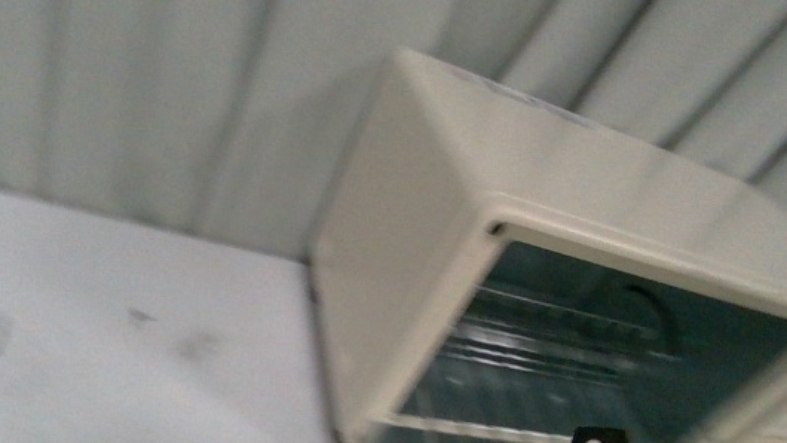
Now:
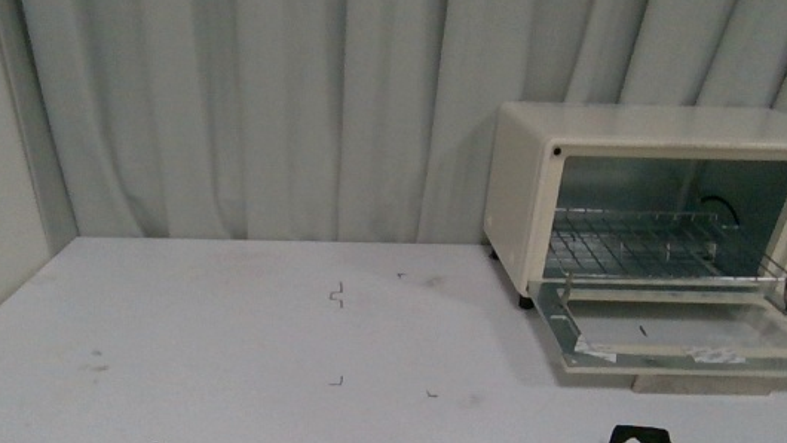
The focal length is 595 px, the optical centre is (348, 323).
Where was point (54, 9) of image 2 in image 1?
out of view
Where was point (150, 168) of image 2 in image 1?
out of view
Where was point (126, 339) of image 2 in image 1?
out of view
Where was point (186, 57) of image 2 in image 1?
out of view
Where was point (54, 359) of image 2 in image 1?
out of view
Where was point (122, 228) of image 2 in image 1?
out of view
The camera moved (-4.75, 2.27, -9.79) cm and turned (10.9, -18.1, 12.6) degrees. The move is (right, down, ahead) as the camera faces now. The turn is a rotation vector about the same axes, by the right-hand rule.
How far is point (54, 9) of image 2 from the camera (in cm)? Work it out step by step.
Match in image 1: out of view, so can't triangulate
Depth ≈ 67.2 cm
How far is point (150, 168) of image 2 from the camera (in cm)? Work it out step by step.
Match in image 1: out of view, so can't triangulate
Depth ≈ 78.8 cm
